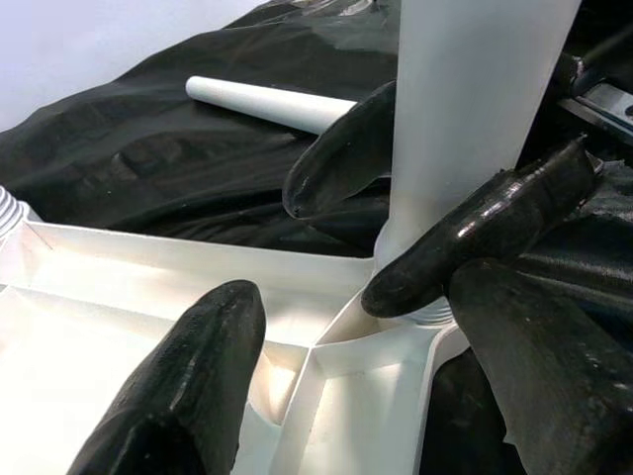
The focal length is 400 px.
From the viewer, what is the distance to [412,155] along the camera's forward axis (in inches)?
4.21

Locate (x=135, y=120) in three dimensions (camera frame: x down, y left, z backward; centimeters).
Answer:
(-11.1, 17.7, -38.5)

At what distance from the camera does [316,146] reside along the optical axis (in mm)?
130

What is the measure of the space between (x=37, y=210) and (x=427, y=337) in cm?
32.2

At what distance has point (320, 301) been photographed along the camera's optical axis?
0.644 ft

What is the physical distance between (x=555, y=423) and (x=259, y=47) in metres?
0.470

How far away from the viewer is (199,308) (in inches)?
3.11

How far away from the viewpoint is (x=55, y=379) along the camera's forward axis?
0.200 metres

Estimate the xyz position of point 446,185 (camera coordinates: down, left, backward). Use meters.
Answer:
(-0.013, -0.033, -0.106)

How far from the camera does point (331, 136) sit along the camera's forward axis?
0.127 m

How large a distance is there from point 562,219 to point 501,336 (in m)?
0.048

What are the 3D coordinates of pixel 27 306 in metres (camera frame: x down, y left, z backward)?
(0.040, 0.169, -0.230)

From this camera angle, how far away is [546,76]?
8.9cm

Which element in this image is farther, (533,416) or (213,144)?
(213,144)

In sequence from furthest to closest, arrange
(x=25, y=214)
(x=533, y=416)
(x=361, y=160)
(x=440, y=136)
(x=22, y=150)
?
(x=22, y=150) > (x=25, y=214) > (x=361, y=160) > (x=440, y=136) > (x=533, y=416)

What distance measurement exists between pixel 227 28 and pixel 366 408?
19.82 inches

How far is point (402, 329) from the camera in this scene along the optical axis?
0.162 metres

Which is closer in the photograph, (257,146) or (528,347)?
(528,347)

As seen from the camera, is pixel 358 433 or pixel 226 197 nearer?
pixel 358 433

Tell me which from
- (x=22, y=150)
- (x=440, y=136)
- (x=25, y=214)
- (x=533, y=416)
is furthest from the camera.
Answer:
(x=22, y=150)

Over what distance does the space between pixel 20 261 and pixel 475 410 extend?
0.278 meters

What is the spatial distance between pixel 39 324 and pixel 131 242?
6.5 cm

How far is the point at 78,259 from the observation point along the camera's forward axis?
0.861 feet
